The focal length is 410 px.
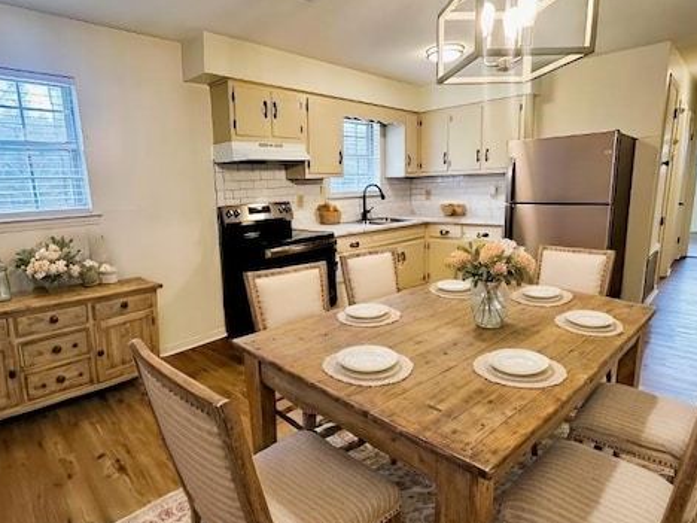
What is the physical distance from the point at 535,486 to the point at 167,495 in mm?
1495

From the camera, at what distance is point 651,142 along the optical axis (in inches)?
145

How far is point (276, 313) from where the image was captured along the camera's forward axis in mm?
1940

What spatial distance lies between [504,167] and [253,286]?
3402 millimetres

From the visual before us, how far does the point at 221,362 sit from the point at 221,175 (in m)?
1.55

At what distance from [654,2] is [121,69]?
3560 millimetres

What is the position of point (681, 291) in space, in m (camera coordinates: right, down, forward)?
(3.77, 0.32, 4.94)

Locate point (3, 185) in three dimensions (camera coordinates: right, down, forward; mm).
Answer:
(-2148, -475, 2352)

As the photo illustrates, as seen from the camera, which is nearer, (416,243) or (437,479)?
(437,479)

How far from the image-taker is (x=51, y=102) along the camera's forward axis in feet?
8.15

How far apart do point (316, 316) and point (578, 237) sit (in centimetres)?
270

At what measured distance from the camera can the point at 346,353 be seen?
139 centimetres

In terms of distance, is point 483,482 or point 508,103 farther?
point 508,103

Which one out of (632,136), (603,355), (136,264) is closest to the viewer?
(603,355)

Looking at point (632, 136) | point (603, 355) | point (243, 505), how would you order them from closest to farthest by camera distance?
point (243, 505)
point (603, 355)
point (632, 136)

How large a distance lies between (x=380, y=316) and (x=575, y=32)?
9.00ft

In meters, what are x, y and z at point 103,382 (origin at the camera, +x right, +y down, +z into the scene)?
(-1.55, 0.75, 2.47)

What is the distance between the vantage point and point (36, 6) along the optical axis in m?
2.25

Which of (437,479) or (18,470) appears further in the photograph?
(18,470)

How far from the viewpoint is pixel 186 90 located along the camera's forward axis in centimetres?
306

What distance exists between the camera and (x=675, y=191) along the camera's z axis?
5.35 metres

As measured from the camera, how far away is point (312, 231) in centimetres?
375

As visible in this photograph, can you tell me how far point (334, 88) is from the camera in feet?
12.4
